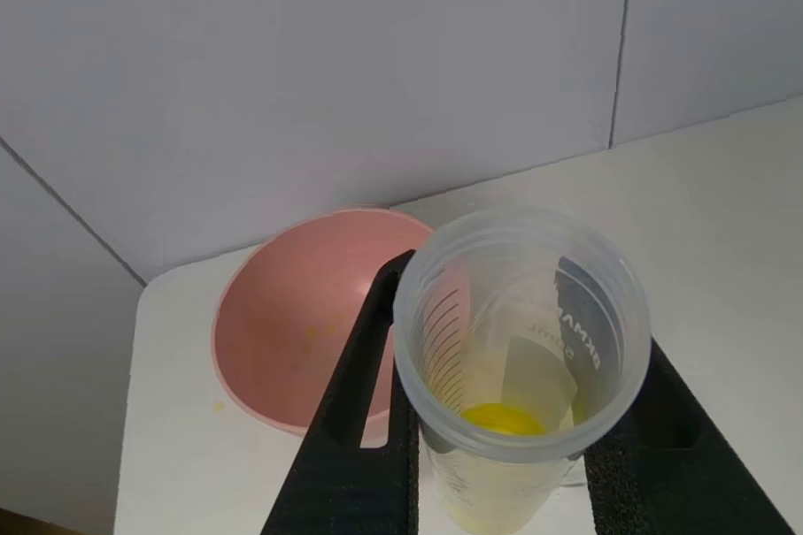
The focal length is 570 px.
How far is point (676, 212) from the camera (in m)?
0.431
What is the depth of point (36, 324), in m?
0.474
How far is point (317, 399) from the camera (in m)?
0.373
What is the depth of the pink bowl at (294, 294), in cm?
35.2
